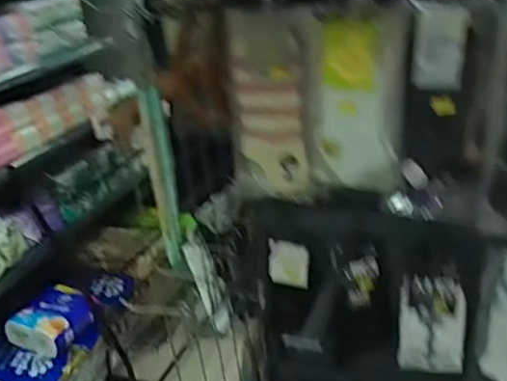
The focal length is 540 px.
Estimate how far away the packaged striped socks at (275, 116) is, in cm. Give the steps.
Edge pixels: (268, 9), (272, 196)
Physical span ≈ 24.2 cm
Span in the image = √((272 − 268)² + (196 − 9)²) = 187 px
Depth = focal length × physical span ÷ span in the image = 540 × 24.2 ÷ 187 = 69.9 cm
